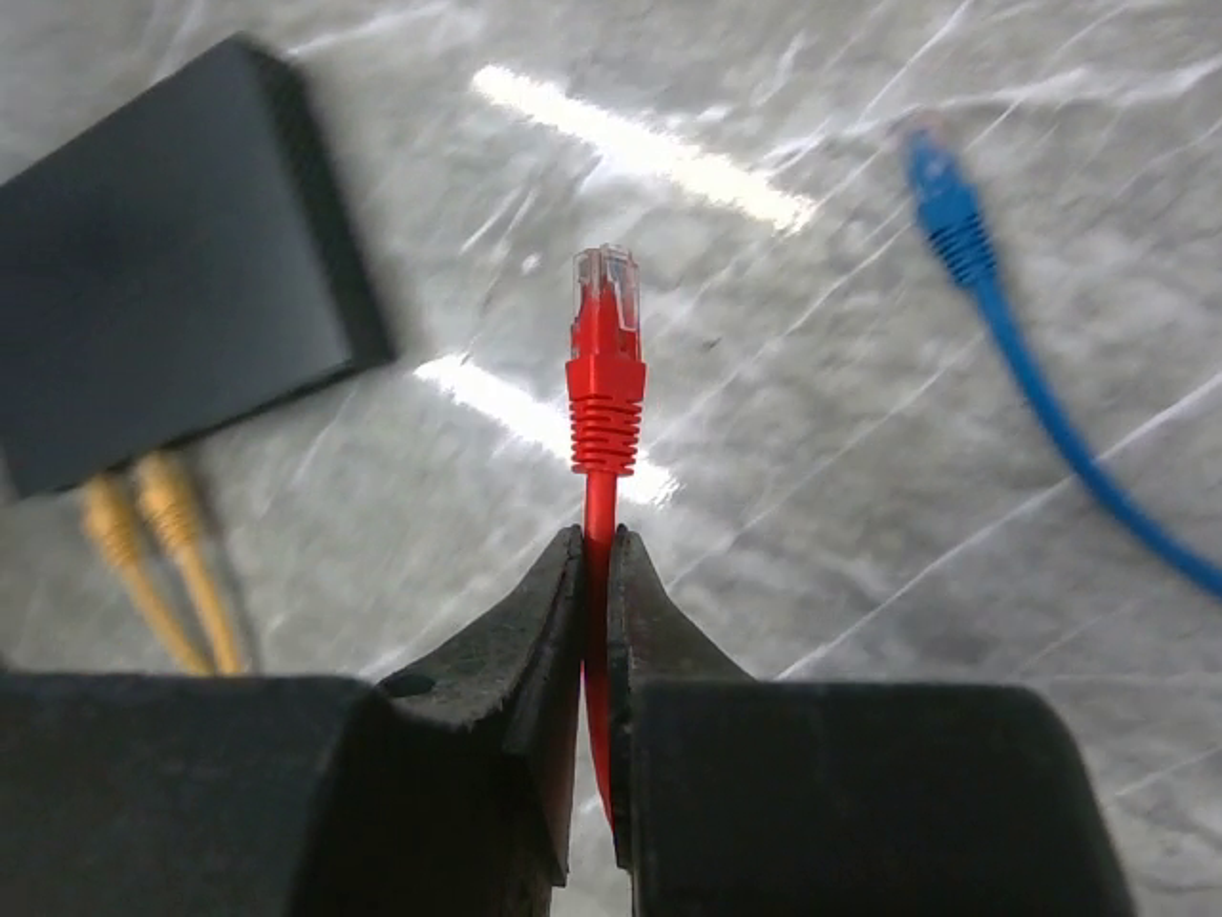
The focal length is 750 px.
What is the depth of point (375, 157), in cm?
23.2
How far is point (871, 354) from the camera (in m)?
0.20
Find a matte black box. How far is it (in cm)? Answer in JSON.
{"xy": [184, 285], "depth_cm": 23.1}
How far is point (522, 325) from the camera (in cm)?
22.6
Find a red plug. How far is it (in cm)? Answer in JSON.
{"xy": [604, 371], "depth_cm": 13.8}
